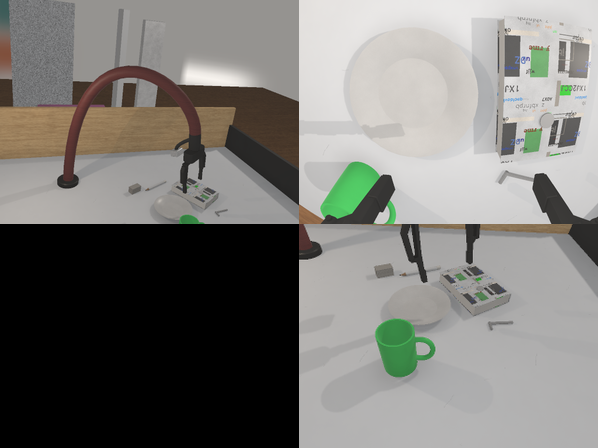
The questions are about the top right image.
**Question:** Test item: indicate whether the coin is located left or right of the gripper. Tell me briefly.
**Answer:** Should be right.

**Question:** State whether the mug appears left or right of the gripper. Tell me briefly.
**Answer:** That's left.

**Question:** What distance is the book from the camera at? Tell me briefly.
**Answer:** Roughly 19.3 centimeters.

